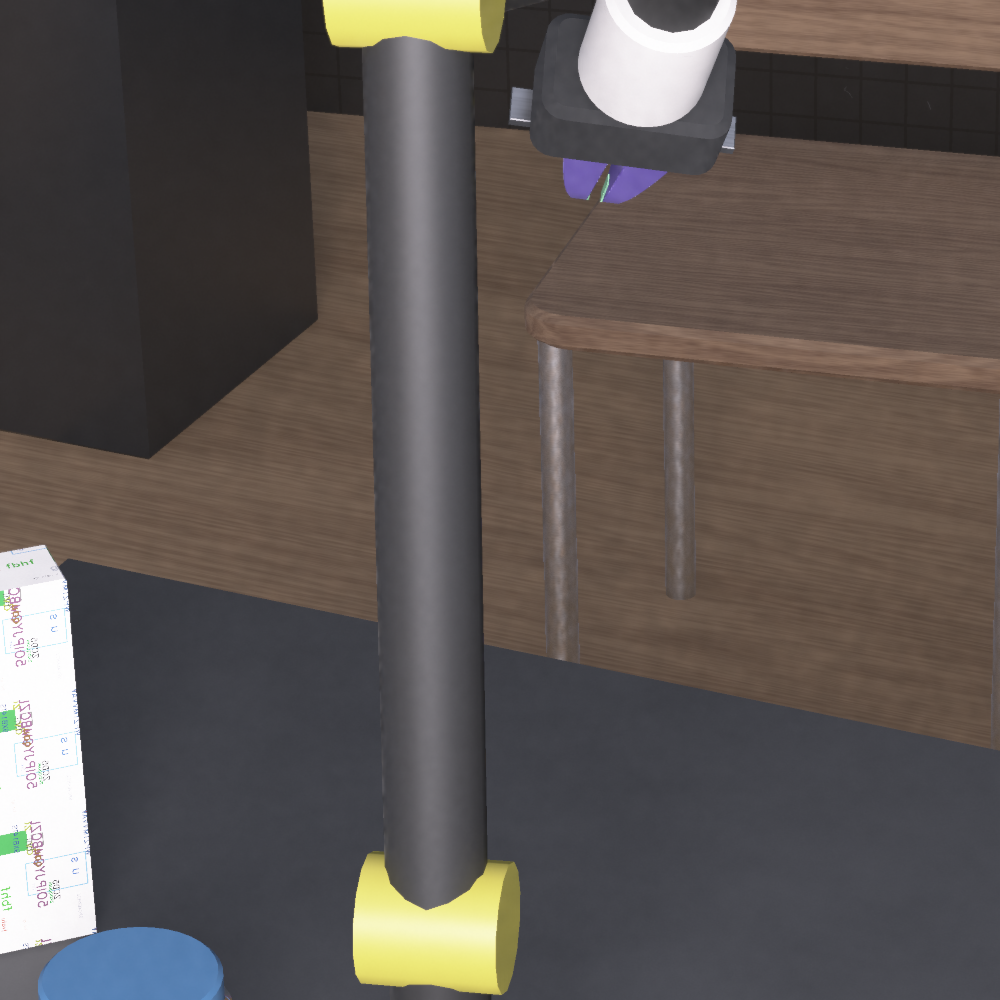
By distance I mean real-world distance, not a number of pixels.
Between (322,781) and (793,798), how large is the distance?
23.7 cm

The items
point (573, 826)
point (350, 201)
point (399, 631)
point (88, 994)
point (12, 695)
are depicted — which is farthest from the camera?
point (350, 201)

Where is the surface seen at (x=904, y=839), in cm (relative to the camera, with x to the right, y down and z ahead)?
(19.7, 16.6, 206.1)

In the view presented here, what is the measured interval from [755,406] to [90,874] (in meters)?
2.37

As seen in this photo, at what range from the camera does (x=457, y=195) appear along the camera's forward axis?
154.4 centimetres

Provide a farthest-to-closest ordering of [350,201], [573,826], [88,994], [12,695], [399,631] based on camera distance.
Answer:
[350,201] > [573,826] > [12,695] > [88,994] > [399,631]

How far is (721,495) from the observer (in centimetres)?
412.0

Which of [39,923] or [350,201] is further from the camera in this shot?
[350,201]

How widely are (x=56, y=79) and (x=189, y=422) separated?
0.41 meters

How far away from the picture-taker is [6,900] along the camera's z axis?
1.98 metres

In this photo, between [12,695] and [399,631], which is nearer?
[399,631]

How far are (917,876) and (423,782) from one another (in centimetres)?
46.8

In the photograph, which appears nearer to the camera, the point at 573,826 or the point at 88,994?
the point at 88,994

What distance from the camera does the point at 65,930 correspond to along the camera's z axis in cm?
199.9

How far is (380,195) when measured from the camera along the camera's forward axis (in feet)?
5.07

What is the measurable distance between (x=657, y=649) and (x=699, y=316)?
1.772ft

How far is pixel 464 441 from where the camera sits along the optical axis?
158.2 cm

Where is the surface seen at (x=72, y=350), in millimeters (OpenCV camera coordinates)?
(-426, -149, 4206)

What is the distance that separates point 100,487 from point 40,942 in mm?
2197

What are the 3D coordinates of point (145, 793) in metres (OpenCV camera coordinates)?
(-0.178, 0.147, 2.121)

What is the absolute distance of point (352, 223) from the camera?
4749 mm

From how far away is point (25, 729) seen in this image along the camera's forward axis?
6.382 feet

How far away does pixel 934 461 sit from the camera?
417.3 centimetres
